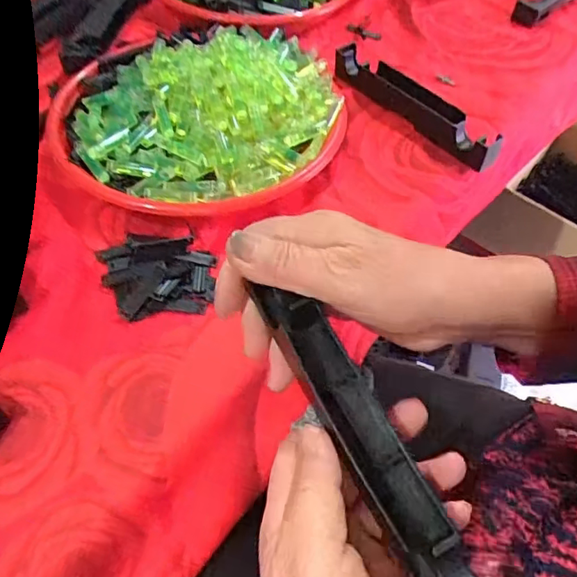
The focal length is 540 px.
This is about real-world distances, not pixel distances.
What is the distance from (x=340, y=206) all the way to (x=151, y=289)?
0.548 ft

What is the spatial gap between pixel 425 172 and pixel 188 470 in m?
0.315

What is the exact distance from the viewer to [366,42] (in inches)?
24.37

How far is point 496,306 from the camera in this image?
0.261 meters

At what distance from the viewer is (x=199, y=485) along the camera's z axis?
1.099ft

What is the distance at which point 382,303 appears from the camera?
25.2cm

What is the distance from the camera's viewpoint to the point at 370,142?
50.0 centimetres

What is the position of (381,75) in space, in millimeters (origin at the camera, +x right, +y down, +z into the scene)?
(89, -205, 523)

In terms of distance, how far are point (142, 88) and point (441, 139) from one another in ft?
0.874

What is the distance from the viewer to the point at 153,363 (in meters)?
0.356

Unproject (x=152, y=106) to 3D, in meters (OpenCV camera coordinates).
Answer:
(-0.113, -0.151, 0.452)

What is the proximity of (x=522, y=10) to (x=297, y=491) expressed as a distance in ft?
2.162

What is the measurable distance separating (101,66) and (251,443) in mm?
382

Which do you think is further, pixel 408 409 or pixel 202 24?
pixel 202 24

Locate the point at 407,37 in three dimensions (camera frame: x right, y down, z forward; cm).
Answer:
(12.9, -27.3, 59.2)

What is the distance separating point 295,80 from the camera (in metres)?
0.479

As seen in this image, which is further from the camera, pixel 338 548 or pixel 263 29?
pixel 263 29

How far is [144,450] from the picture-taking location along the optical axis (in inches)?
12.70

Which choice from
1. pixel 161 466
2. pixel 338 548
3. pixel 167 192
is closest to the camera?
pixel 338 548

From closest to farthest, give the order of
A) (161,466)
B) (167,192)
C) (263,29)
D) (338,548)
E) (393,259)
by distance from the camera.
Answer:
(338,548)
(393,259)
(161,466)
(167,192)
(263,29)

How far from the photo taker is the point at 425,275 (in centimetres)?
25.7

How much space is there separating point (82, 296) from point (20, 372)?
67mm
